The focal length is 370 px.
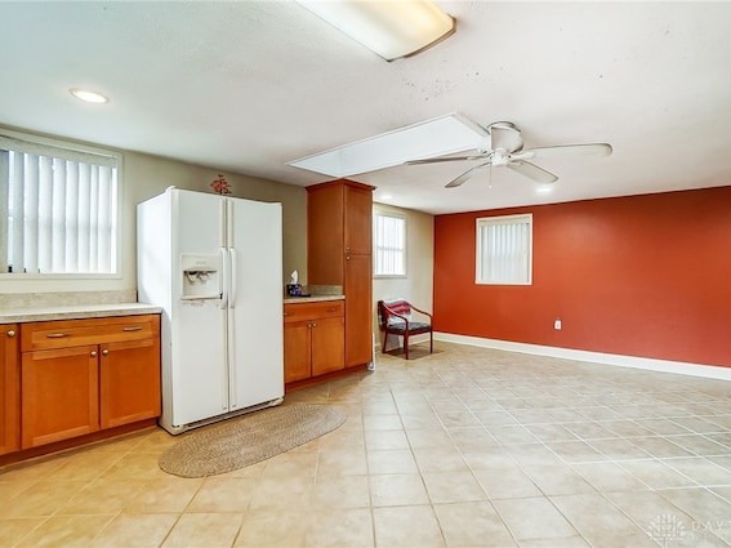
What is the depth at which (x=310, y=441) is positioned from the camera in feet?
8.70

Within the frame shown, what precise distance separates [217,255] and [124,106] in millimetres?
1145

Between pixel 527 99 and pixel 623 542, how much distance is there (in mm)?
2381

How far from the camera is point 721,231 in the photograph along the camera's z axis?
4.18 m

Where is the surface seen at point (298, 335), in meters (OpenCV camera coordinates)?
(-0.68, 0.63, 3.77)

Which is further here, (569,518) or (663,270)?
(663,270)

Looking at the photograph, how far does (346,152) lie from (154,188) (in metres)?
1.86

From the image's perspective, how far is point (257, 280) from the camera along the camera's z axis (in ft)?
10.6

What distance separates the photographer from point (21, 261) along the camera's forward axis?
9.12 ft

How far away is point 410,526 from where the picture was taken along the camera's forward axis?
175 centimetres

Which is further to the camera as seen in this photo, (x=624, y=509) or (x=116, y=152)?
(x=116, y=152)

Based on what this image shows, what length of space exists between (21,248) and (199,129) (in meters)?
1.57

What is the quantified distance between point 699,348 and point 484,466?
389 centimetres

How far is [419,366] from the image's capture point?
4.72 m

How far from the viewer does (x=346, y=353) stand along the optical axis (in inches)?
168

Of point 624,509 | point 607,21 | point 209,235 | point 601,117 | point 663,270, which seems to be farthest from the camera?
point 663,270

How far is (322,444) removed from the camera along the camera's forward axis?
262cm

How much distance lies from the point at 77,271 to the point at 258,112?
1.99 m

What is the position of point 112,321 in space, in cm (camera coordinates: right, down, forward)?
(-178, 34, 265)

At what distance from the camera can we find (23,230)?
2.79m

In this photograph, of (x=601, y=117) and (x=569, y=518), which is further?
(x=601, y=117)

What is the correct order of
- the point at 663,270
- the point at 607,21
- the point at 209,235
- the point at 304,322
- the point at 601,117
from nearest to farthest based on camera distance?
the point at 607,21
the point at 601,117
the point at 209,235
the point at 304,322
the point at 663,270

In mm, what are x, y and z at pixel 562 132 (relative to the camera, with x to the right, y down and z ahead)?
(1499, -1076, 2723)
